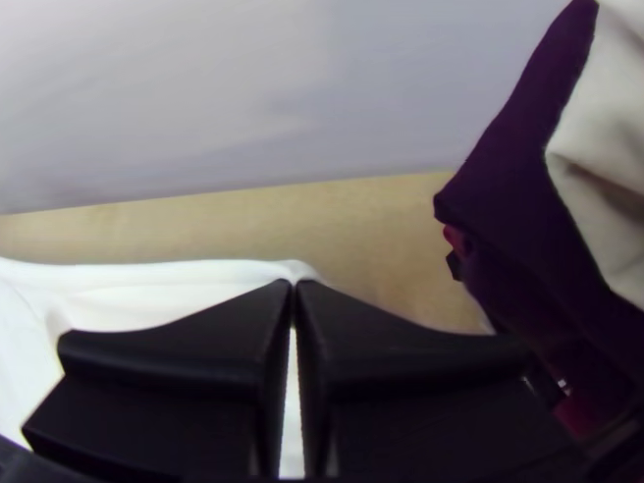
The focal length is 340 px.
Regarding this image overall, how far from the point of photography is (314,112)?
256 mm

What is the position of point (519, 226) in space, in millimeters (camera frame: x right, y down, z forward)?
(50, -2, 75)

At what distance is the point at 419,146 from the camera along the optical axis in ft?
0.925

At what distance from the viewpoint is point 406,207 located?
211 mm

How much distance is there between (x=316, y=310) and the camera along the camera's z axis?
0.235ft

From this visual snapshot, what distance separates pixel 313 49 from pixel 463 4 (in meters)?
0.111

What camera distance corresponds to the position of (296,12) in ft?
0.590

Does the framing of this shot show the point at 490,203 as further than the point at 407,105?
No

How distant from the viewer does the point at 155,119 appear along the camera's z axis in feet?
0.844

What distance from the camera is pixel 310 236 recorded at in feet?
0.708

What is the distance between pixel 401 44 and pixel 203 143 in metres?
0.192

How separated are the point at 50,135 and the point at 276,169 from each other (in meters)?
0.259

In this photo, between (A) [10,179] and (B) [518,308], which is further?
(A) [10,179]

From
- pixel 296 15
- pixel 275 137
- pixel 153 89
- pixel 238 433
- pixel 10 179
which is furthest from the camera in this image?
pixel 10 179

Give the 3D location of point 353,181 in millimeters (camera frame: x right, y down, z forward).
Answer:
(22, -41, 228)

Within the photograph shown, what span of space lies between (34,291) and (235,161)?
0.772 feet

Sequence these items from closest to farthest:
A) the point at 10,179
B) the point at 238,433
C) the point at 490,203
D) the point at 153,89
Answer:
the point at 238,433 < the point at 490,203 < the point at 153,89 < the point at 10,179

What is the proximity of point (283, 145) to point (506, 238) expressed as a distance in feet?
0.786

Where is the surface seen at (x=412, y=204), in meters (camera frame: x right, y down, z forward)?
(0.059, -0.023, 0.211)

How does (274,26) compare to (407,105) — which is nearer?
(274,26)

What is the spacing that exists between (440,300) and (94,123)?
0.329 m

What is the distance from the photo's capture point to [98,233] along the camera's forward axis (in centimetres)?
25.6

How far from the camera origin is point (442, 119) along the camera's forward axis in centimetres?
25.4
